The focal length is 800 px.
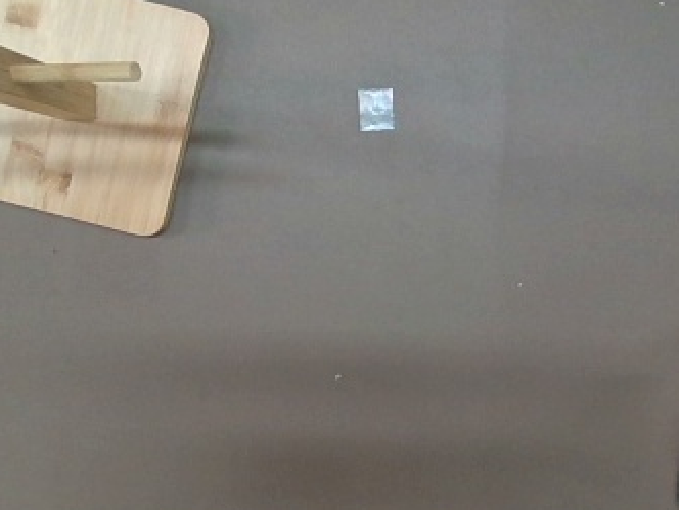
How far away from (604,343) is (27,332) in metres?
0.417

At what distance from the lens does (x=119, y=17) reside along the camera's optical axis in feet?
1.849

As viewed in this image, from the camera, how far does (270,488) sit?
1.916 feet

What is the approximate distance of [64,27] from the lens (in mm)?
567

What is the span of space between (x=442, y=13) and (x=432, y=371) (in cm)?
25.5

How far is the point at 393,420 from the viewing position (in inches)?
22.65

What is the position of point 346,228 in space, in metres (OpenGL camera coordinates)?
(0.006, 0.019, -0.569)

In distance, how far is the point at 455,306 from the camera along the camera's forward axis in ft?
1.862

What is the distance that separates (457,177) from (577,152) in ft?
0.289

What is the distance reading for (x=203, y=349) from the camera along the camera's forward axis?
1.904 feet

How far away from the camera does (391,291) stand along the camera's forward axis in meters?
0.570

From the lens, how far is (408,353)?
1.876 feet

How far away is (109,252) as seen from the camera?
1.903ft

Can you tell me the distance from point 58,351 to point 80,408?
0.146 ft

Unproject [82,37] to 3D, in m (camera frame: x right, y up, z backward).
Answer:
(-0.179, 0.152, -0.566)

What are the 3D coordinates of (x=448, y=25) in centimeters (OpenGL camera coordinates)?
(7.8, 16.2, -55.5)

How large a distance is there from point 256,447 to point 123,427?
98 mm

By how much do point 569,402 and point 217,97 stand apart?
33.5 centimetres
